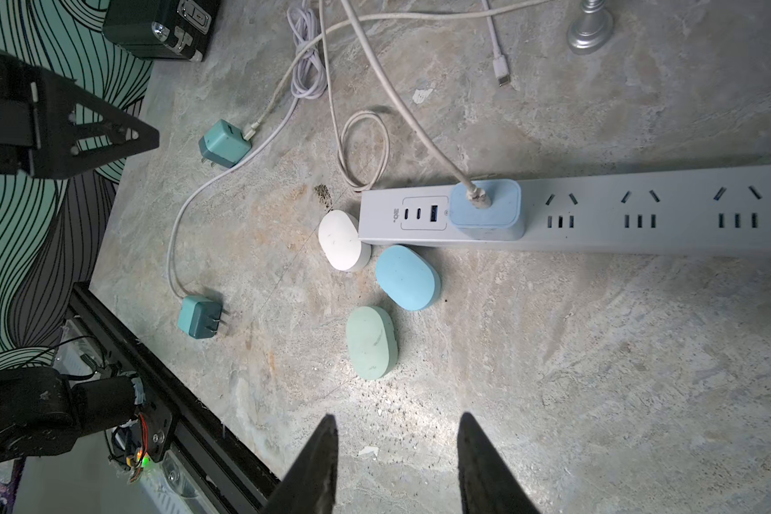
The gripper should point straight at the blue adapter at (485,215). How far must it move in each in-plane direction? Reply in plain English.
Just 5.5 cm right and 3.1 cm up.
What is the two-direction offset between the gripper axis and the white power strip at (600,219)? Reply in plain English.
13.3 cm right and 2.5 cm up.
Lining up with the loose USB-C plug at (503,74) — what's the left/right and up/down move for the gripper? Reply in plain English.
I'd say 9.4 cm right and 10.8 cm up.
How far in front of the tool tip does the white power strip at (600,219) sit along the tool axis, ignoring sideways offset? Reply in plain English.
11.9 cm forward.
